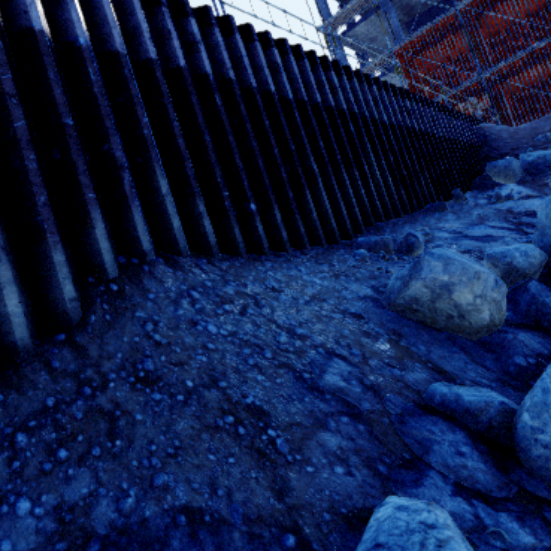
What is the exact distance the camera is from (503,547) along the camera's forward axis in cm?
291

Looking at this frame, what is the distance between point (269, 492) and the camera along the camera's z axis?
121 inches

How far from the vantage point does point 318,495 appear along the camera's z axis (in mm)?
3103

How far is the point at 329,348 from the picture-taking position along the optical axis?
4.46 meters

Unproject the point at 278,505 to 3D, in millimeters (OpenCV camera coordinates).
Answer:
(14, 1450, 3004)

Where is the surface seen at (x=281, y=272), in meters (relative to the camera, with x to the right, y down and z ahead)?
(0.07, -0.04, 5.96)

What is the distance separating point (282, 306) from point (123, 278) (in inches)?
64.8

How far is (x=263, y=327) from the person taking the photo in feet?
15.0

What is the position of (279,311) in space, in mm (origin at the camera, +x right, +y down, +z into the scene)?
(38, 366, 4883)

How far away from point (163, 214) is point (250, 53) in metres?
4.03

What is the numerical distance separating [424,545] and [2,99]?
4810 mm

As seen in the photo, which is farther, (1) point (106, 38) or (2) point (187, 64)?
(2) point (187, 64)

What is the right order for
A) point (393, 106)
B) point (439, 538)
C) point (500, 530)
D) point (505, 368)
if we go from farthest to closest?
point (393, 106) > point (505, 368) > point (500, 530) > point (439, 538)

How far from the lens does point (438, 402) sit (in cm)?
403

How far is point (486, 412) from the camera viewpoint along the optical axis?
12.6 feet

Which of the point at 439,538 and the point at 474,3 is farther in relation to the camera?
the point at 474,3

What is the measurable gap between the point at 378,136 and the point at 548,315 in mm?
6529

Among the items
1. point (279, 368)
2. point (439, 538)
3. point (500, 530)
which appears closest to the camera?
point (439, 538)

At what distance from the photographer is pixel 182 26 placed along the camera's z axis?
6822 millimetres

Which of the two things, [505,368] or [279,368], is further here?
[505,368]

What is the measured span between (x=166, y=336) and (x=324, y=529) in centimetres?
209

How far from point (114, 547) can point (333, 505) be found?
1.34 metres

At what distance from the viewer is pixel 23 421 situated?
3339 millimetres
